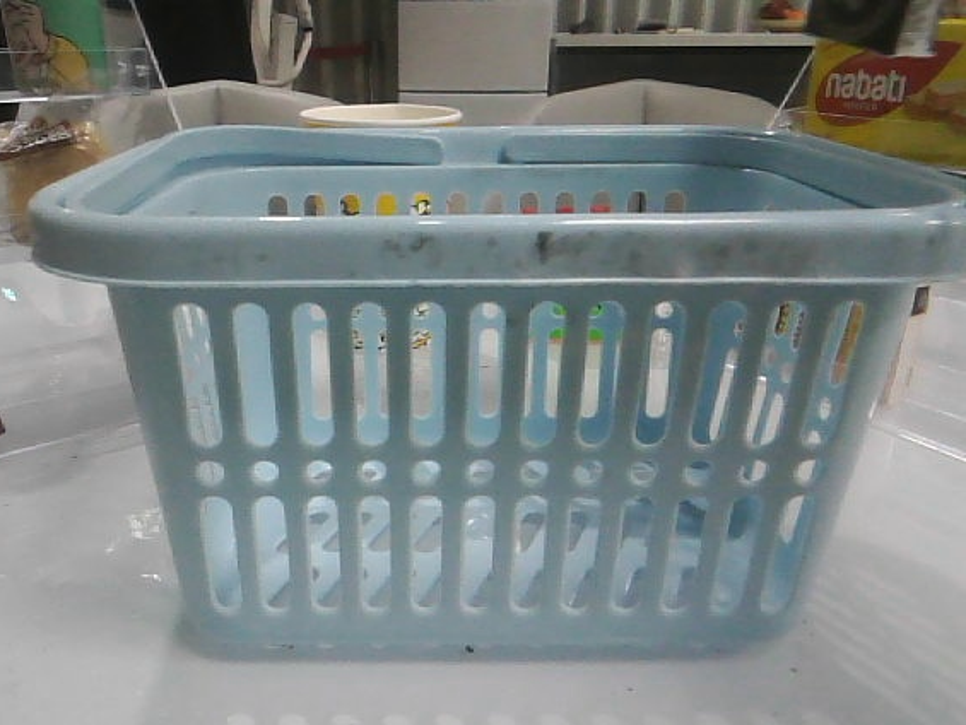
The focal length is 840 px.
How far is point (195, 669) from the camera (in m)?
0.338
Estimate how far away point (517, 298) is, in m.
0.266
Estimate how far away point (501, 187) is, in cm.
44.4
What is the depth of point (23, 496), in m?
0.461
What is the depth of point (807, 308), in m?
0.267
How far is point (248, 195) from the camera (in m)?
0.442
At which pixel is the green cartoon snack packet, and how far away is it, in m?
(55, 47), 0.587 m
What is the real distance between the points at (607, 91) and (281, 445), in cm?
103.4
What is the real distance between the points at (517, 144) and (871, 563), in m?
0.271
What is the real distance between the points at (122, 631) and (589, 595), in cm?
19.7
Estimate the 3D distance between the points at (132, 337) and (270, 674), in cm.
14.5
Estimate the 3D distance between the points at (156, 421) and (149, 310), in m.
0.042
